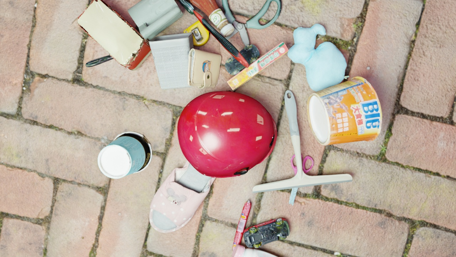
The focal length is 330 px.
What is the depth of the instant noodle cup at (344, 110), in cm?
73.5
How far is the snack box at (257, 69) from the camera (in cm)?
77.6
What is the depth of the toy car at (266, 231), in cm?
83.4
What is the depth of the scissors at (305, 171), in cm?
82.8
